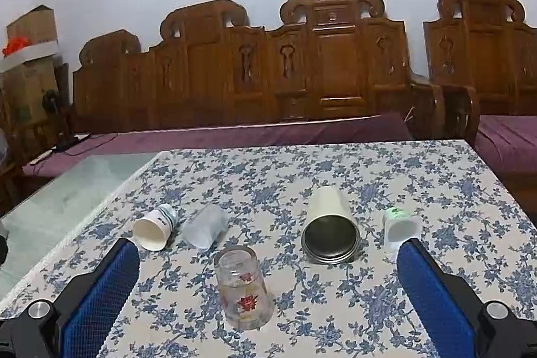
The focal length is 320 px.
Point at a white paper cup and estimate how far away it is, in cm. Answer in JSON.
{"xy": [153, 231], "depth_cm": 55.5}
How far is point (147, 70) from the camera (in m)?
1.78
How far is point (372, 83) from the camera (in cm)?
147.5
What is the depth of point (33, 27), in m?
1.71
